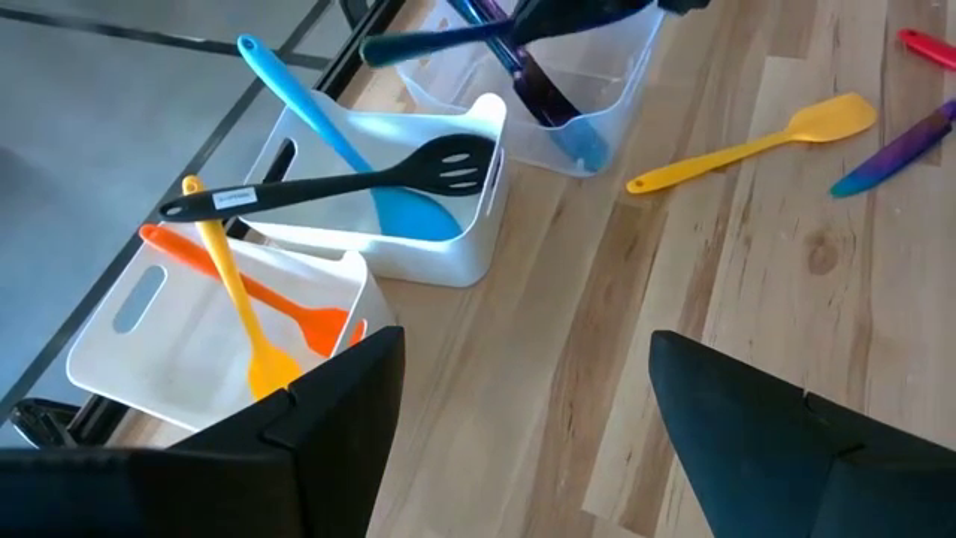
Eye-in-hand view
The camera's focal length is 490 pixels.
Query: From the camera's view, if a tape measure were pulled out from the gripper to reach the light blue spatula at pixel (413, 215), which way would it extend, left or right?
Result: left
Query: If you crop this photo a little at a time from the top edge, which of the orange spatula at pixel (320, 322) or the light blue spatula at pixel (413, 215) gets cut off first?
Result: the light blue spatula
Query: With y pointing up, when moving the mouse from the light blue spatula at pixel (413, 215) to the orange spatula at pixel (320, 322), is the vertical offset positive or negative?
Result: negative
